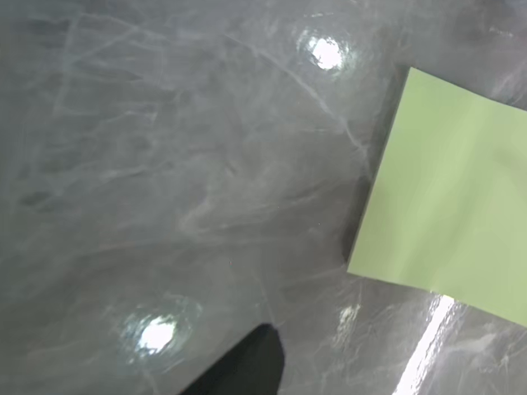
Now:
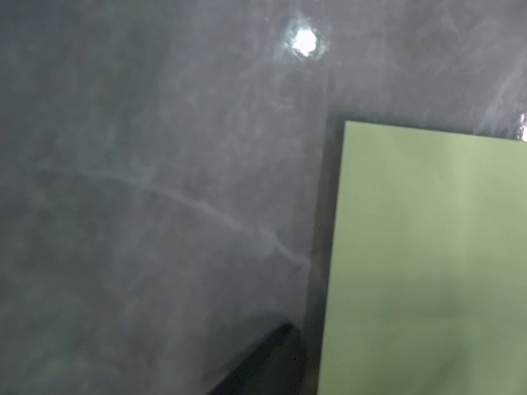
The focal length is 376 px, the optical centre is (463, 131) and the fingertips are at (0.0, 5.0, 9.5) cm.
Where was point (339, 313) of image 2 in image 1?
[381, 186]
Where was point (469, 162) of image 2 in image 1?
[478, 112]
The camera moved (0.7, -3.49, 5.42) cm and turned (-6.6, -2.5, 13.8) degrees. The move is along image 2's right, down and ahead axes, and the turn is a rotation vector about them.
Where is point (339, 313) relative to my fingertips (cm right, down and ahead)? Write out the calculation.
In image 1: (381, 186)
Lens distortion: small
With the camera's turn undone = (381, 186) rotated by (6.6, 2.5, -13.8) degrees = (409, 158)
Shift in y = 158 - 313 = -155 px
Pixels from centre = 158 - 131 = 27 px
Depth = (focal length * move down - pixels from centre * move ahead) / shift = (376 * (-3.49) - 27 * 5.42) / (-155) = (-1312.24 - 146.34) / (-155) = -1458.58 / (-155) = 9.4 cm
Right of the camera: about -3.1 cm
Down from the camera: about 4.3 cm
From the fingertips = (right, down, depth) - fingertips = (-3.1, 4.3, 9.4) - (0.0, 5.0, 9.5) = (-3.1, -0.7, -0.1) cm
If I closed now, would that point be between the fingertips? maybe
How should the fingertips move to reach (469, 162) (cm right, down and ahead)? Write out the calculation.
In image 1: (478, 112)
Lens distortion: small
With the camera's turn undone = (478, 112) rotated by (6.6, 2.5, -13.8) degrees = (484, 63)
Shift in y = 63 - 162 = -99 px
Pixels from centre = 63 - 131 = -68 px
Depth = (focal length * move down - pixels from centre * move ahead) / shift = (376 * (-3.49) - (-68) * 5.42) / (-99) = (-1312.24 - (-368.56)) / (-99) = -943.68 / (-99) = 9.5 cm
Right of the camera = (x - centre x) * depth / focal length = (469 - 463) * 9.5 / 376 = 0.2 cm
Down from the camera = (y - centre y) * depth / focal length = (162 - 131) * 9.5 / 376 = 0.8 cm
From the fingertips = (right, down, depth) - fingertips = (0.2, 0.8, 9.5) - (0.0, 5.0, 9.5) = (0.2, -4.2, 0.0) cm
If I closed now, would that point be between the fingertips? no
